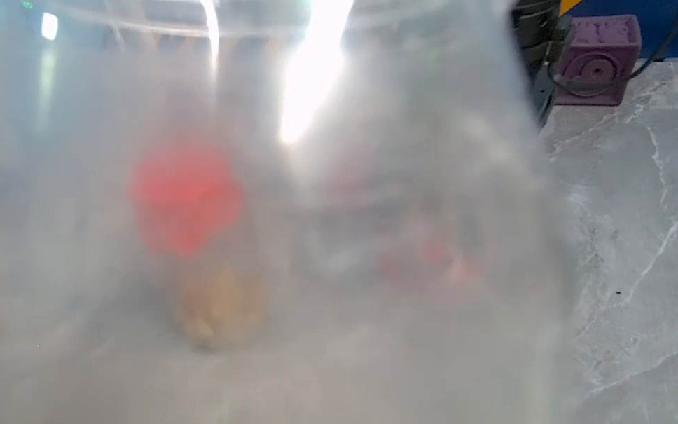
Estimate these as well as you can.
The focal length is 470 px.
> For pixel [659, 68] and pixel [561, 179], how much farther from the camera is the first? Tell me briefly.
About 10.6 cm further away.
> Check if pixel [599, 378] is closer to camera than pixel [613, 282].
yes
> please estimate depth for pixel [666, 400]
Answer in a sentence.
It's 30.4 cm away.
> Estimate the distance between the camera and pixel [674, 48]. Tell me briefly.
Somewhere near 61.9 cm.
